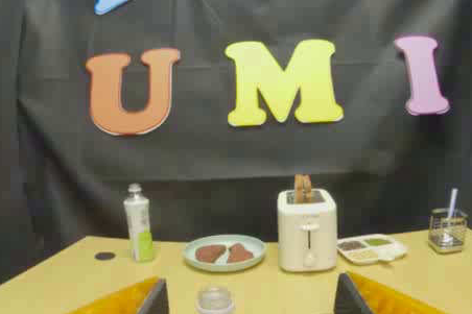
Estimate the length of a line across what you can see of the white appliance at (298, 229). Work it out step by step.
True size ≈ 11.4 cm
Edge pixels: (279, 231), (335, 228)
Size in the image = √((335 − 279)² + (231 − 228)²) = 56 px
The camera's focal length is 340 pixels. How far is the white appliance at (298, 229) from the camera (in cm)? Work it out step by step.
Distance = focal length × true size / size in the image = 340 × 11.4 / 56 = 69.2 cm
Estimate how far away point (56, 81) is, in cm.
92.6
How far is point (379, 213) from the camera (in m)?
0.95
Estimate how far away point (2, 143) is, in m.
0.81
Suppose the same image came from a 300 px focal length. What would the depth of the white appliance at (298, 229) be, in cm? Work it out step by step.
Distance = focal length × true size / size in the image = 300 × 11.4 / 56 = 61.1 cm
